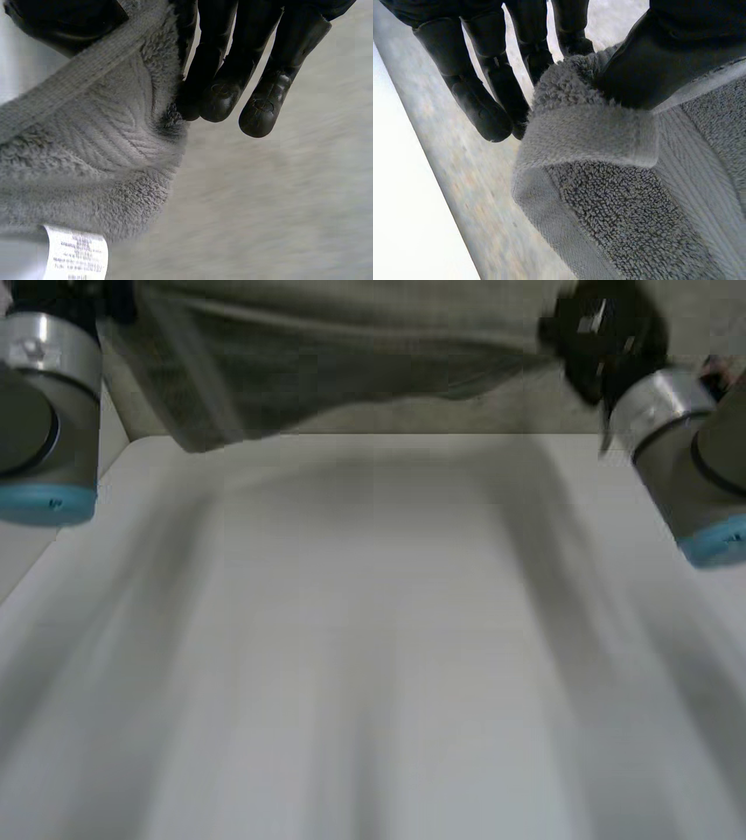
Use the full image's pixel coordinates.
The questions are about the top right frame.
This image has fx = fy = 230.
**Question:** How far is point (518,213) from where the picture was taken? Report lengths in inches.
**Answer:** About 21.2 inches

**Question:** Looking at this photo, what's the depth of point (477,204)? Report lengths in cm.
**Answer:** About 56.9 centimetres

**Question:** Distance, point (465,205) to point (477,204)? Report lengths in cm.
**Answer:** About 3.3 centimetres

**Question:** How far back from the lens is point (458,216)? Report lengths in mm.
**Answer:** About 575 millimetres

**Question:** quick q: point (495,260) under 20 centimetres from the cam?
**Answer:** Nope

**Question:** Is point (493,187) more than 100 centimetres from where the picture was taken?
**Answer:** Nope

